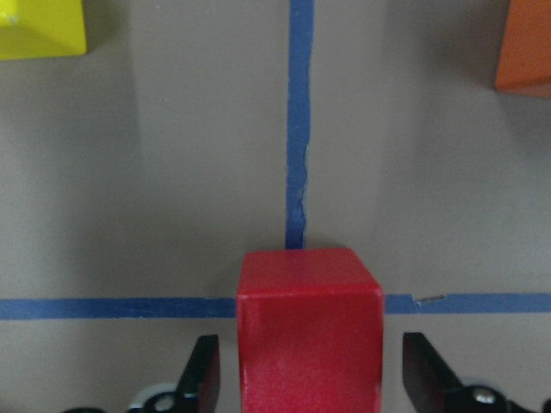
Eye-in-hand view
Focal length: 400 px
The TCP reaches the yellow block at (37, 27) after a tool-frame translation of nine centimetres left, twelve centimetres up and two centimetres back.
The red block at (311, 305) lies roughly four centimetres from the fingertips.
